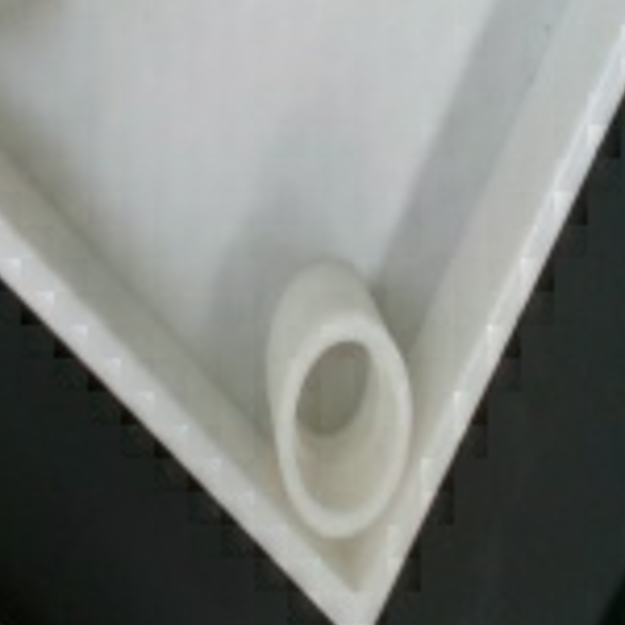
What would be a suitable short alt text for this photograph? Corner of a white rimmed part with a hollow tube
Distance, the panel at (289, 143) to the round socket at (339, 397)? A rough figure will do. 4 centimeters
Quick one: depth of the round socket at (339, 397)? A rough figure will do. 18 centimeters
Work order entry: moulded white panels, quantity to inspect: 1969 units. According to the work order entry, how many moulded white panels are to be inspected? The work order calls for 1969 units to be inspected.
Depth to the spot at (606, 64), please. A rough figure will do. 15 centimeters
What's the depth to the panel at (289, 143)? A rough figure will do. 17 centimeters
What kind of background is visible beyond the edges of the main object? A plain dark surface
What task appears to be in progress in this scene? Possibly assembling or handling a part
